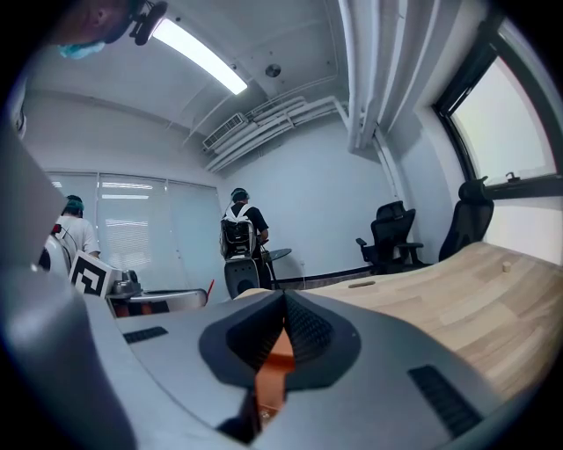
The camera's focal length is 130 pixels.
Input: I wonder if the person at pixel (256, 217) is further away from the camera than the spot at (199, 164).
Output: no
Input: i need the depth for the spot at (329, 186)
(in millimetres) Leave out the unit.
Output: 2036
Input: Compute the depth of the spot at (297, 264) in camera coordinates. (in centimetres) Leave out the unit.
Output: 236.2
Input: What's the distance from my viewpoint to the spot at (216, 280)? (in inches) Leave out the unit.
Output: 84.8
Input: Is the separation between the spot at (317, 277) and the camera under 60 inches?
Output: no
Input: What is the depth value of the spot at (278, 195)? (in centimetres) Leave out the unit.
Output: 239.6
